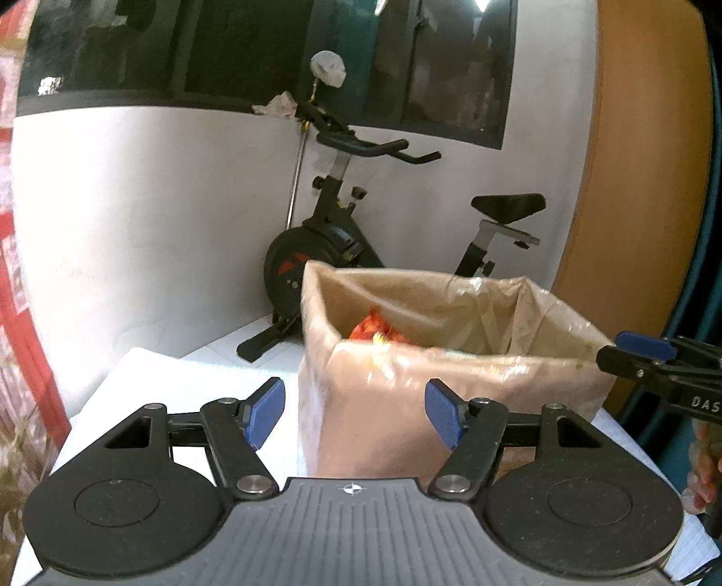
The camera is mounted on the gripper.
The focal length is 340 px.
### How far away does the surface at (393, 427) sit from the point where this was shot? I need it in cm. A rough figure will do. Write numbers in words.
Twenty-three centimetres

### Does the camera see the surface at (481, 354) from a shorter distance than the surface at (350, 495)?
No

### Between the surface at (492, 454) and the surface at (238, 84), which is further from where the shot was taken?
The surface at (238, 84)

